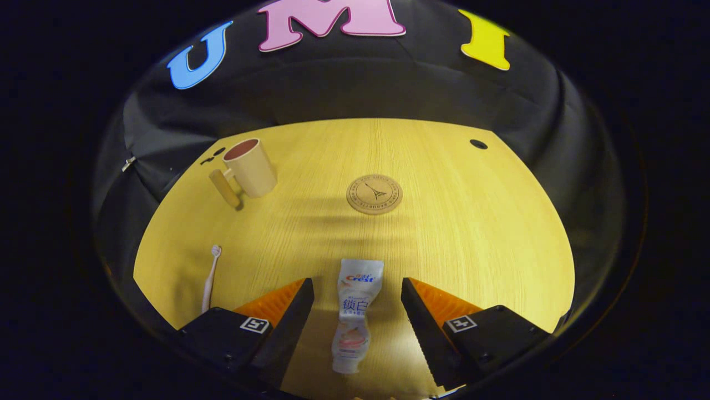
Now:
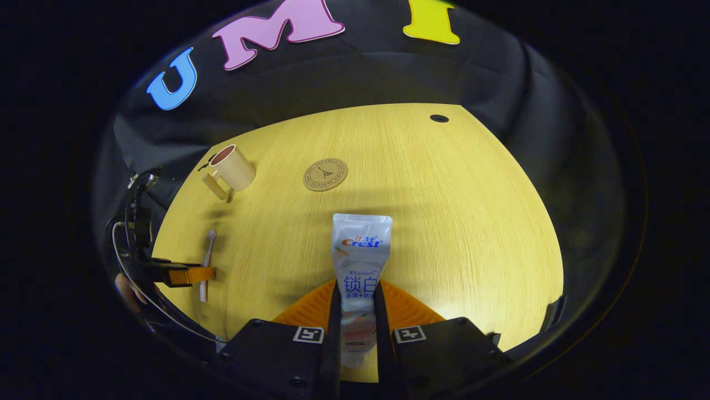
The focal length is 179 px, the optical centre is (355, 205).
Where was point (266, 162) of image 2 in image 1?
[291, 167]
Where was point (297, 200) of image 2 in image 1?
[342, 223]
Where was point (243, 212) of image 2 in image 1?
[264, 226]
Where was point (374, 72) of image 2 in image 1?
[421, 85]
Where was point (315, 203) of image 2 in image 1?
[368, 229]
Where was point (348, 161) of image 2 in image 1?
[400, 182]
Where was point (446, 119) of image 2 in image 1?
[484, 145]
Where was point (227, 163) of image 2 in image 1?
[246, 161]
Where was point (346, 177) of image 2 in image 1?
[402, 201]
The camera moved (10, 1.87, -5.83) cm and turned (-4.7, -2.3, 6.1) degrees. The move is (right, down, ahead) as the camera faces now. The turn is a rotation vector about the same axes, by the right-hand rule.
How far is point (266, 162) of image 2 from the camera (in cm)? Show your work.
Same point in image 1: (291, 167)
Lens distortion: too large to triangulate
Estimated depth ≈ 41.8 cm
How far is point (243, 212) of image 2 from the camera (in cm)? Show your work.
Same point in image 1: (264, 226)
Lens distortion: too large to triangulate
Estimated depth ≈ 32.3 cm
